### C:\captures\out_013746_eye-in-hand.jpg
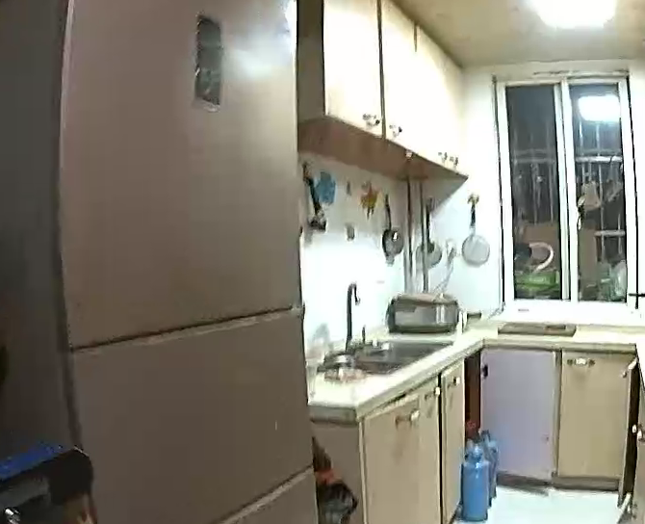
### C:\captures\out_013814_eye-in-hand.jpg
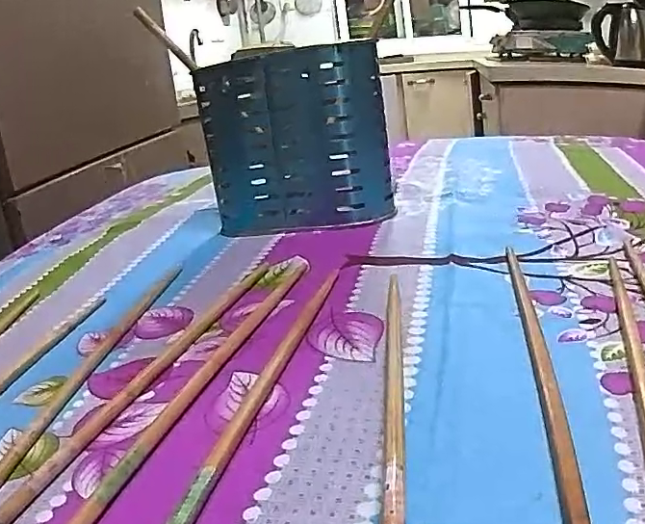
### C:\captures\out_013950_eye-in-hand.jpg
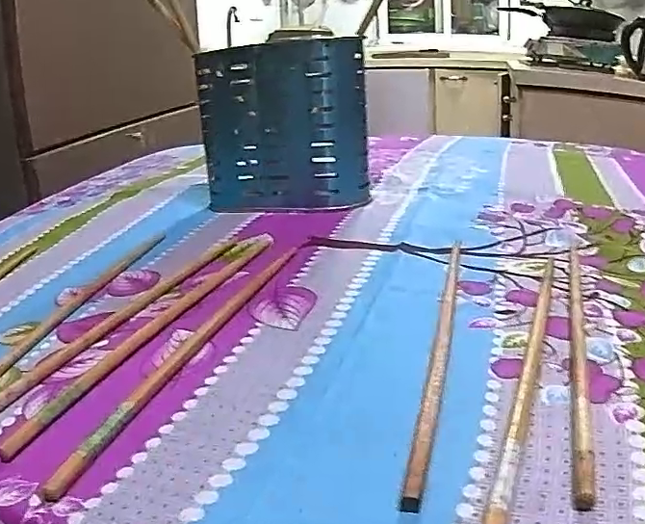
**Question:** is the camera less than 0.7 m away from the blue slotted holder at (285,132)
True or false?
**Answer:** True

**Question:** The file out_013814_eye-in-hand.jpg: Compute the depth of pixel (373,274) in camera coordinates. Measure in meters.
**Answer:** 0.35

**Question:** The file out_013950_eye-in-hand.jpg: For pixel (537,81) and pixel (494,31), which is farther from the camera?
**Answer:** pixel (494,31)

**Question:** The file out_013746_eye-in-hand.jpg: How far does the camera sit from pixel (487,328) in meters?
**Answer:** 3.02

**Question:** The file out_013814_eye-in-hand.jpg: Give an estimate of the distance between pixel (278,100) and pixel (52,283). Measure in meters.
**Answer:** 0.24

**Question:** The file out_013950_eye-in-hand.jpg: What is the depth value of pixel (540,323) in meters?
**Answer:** 0.26

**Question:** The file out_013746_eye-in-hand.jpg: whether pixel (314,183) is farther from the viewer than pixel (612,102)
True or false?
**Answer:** False

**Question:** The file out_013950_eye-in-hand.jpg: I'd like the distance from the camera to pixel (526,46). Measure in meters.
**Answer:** 2.29

